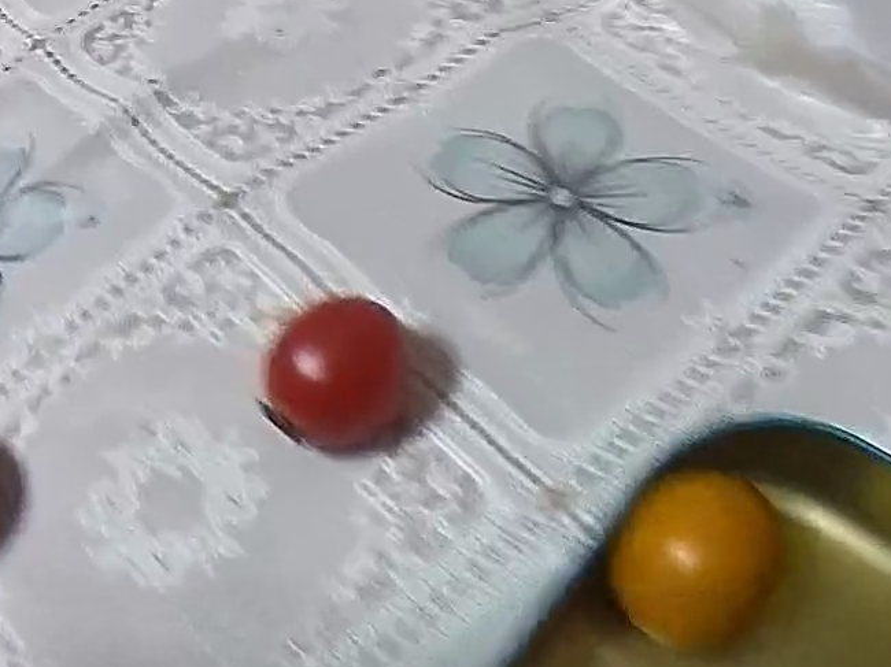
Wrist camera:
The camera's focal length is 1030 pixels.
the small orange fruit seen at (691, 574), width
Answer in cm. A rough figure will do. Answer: Around 3 cm across.
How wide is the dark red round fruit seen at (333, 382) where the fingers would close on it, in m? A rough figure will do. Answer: It measures about 0.03 m.
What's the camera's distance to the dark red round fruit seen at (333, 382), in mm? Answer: I'd estimate 233 mm.
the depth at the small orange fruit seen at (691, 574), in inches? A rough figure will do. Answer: It's roughly 8 in from the lens.
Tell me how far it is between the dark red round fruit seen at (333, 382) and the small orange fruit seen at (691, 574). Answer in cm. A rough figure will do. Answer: approx 9 cm
